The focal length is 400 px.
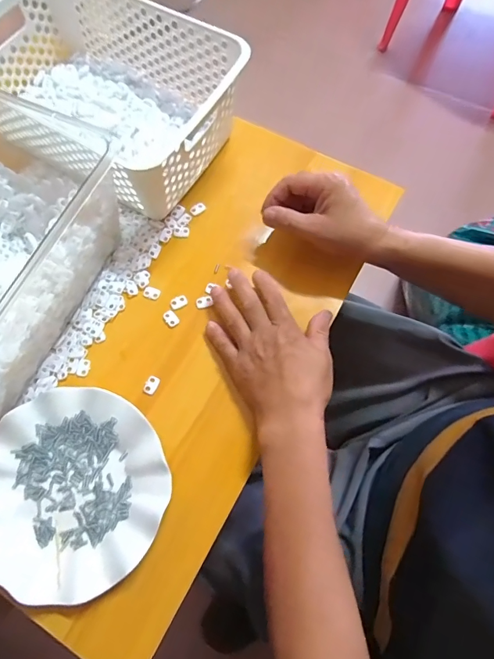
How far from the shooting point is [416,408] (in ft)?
1.61

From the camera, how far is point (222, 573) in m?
0.44

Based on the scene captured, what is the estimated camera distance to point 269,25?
159.6 cm

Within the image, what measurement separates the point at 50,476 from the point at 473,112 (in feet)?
4.69

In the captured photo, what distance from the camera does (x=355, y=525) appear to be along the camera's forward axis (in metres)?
0.45

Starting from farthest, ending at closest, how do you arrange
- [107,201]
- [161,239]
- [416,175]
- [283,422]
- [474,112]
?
[416,175] → [474,112] → [161,239] → [107,201] → [283,422]

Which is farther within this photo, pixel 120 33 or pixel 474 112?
pixel 474 112

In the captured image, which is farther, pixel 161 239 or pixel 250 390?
pixel 161 239

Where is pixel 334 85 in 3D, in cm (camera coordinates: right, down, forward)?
(28.3, -80.3, 133.4)

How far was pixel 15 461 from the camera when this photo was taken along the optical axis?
14.80 inches

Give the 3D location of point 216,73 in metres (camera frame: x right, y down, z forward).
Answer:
(-0.039, -0.308, 0.477)

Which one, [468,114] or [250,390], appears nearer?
[250,390]

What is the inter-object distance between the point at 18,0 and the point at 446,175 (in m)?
1.34

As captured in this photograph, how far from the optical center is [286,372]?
1.246 feet

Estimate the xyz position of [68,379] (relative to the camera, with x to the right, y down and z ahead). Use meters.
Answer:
(-0.192, 0.054, 0.414)

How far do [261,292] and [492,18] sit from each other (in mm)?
1509

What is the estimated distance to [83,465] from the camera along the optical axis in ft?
1.26

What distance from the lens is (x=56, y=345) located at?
0.42 m

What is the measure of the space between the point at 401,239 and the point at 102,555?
0.42 m

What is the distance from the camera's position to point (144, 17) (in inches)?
18.25

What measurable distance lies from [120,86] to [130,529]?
0.53 metres

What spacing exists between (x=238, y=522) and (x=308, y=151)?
0.47 meters

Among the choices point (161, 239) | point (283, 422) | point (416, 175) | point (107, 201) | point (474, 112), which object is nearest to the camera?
point (283, 422)
